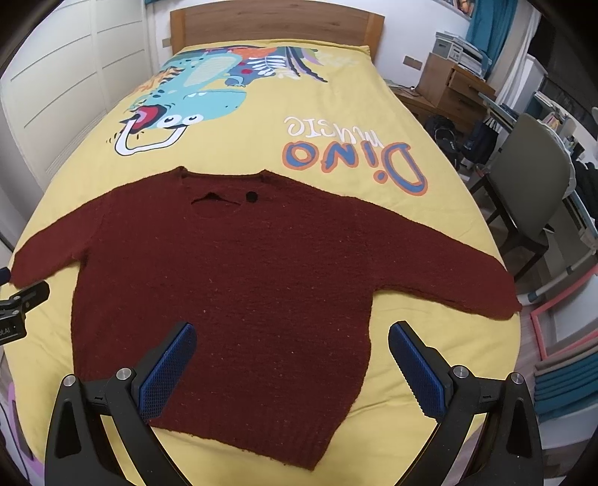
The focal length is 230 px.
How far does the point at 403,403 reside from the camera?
0.827 ft

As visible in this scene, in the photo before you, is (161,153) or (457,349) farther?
(161,153)

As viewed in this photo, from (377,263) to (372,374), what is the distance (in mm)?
168

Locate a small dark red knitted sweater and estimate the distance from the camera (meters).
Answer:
[232,269], 0.325 meters

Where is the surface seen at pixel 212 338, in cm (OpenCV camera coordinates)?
(-10.6, 10.7, 27.5)

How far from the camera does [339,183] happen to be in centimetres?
43.6

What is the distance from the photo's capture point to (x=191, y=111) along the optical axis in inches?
22.86

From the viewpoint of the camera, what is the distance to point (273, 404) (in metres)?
0.240

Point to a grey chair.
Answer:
[530, 179]

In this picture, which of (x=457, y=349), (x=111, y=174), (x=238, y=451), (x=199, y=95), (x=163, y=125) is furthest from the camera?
(x=199, y=95)

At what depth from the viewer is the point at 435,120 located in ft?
4.036

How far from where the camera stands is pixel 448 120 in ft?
3.967

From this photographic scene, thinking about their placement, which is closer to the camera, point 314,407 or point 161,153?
point 314,407

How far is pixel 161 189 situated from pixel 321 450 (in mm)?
501

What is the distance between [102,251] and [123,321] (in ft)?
0.476

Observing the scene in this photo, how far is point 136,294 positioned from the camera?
29.2 cm

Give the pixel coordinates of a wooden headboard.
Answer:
(276,26)

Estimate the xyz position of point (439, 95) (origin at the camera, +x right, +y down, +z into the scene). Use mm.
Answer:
(1055, -1171, 1120)

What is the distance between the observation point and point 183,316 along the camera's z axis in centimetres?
28.5

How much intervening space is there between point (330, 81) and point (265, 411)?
117.8 centimetres
